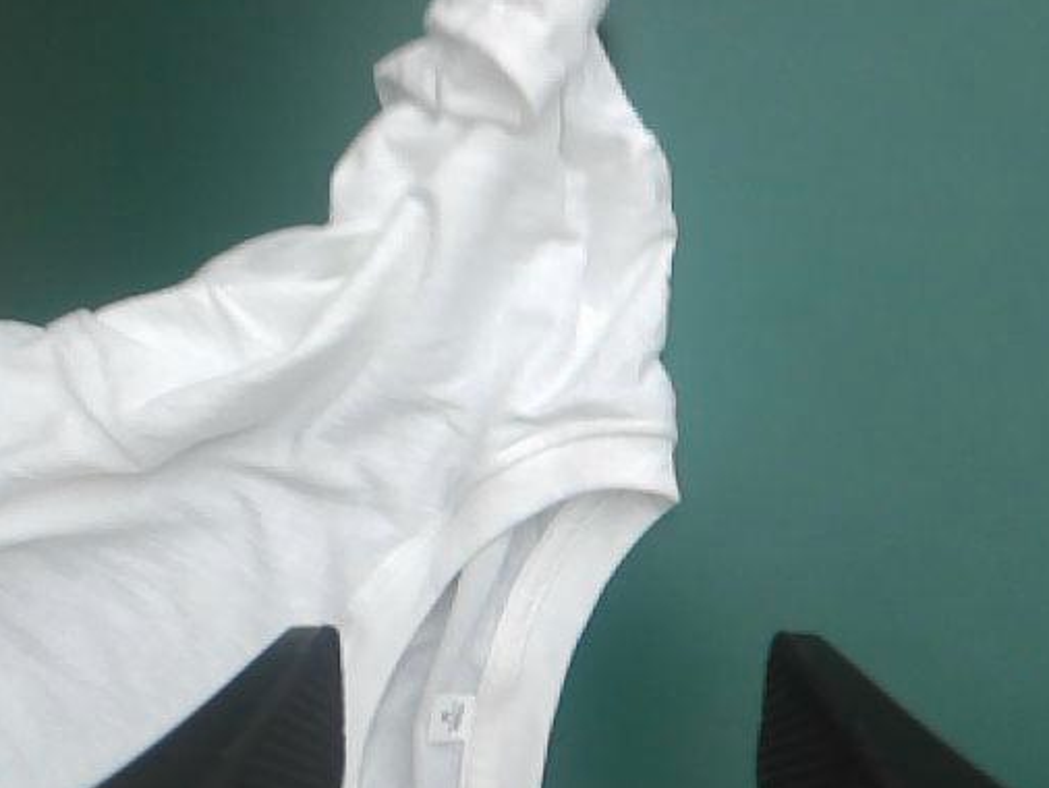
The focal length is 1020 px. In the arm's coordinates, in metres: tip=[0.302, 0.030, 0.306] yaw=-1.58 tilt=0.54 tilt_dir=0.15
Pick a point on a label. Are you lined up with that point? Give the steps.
Label: at (444, 714)
Spot straight below the gripper: (602, 642)
Offset right in the image ≈ -0.051 m
Offset up in the image ≈ -0.024 m
Image right, in the arm's axes = (cos(yaw), sin(yaw)) = (cos(-1.58), sin(-1.58)) = (-0.009, -1.000)
Image up, in the arm's axes = (-sin(yaw), cos(yaw)) = (1.000, -0.009)
Move = offset right · image right + offset up · image up = -0.051 · (-0.009, -1.000) + (-0.024) · (1.000, -0.009) = (-0.024, 0.051) m
Target = tip + move = (0.302, 0.030) + (-0.024, 0.051) = (0.278, 0.081) m
Distance to move = √((-0.024)² + 0.051²) = 0.056 m
Lined up (within 0.02 m)? 0.056 ≥ 0.02, so no
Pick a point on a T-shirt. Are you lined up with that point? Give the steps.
T-shirt: at (193, 442)
Spot straight below the gripper: (602, 642)
Offset right in the image ≈ -0.140 m
Offset up in the image ≈ 0.065 m
Image right, in the arm's axes = (cos(yaw), sin(yaw)) = (cos(-1.58), sin(-1.58)) = (-0.009, -1.000)
Image up, in the arm's axes = (-sin(yaw), cos(yaw)) = (1.000, -0.009)
Move = offset right · image right + offset up · image up = -0.140 · (-0.009, -1.000) + 0.065 · (1.000, -0.009) = (0.066, 0.139) m
Target = tip + move = (0.302, 0.030) + (0.066, 0.139) = (0.368, 0.169) m
Distance to move = √(0.066² + 0.139²) = 0.154 m
Lined up (within 0.02 m)? 0.154 ≥ 0.02, so no
